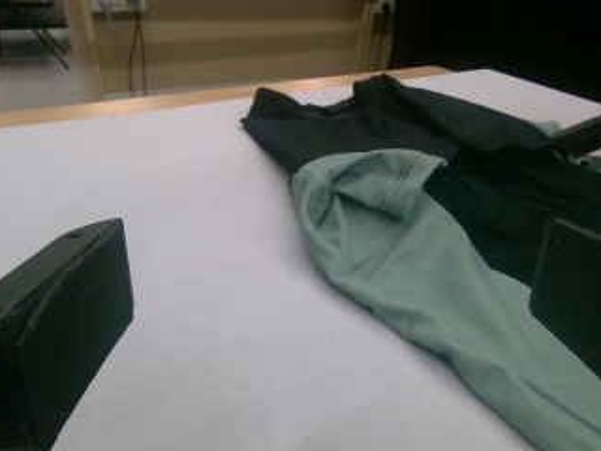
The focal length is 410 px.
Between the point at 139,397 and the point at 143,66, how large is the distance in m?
1.54

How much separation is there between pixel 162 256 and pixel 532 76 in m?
1.22

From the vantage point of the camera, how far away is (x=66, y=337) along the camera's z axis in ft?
0.21

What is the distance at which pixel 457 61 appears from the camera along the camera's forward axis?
134.9 cm

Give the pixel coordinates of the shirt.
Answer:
(414, 217)

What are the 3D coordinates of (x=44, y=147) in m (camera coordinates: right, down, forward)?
(-0.204, -0.062, 0.314)

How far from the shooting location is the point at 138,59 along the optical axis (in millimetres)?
1430

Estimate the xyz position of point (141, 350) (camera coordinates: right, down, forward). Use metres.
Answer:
(-0.068, 0.054, 0.172)

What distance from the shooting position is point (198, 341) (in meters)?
0.18

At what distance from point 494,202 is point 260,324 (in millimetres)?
195

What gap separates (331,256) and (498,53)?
1.25 meters

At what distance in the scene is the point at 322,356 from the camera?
0.588ft

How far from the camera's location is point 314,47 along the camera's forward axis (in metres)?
1.77

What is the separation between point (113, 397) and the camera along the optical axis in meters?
0.15

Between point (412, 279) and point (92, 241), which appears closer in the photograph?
point (92, 241)

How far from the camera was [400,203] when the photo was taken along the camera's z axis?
224 mm

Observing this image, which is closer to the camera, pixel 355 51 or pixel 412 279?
pixel 412 279

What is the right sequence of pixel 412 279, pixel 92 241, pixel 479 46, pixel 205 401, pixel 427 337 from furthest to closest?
pixel 479 46 > pixel 412 279 > pixel 427 337 > pixel 205 401 > pixel 92 241
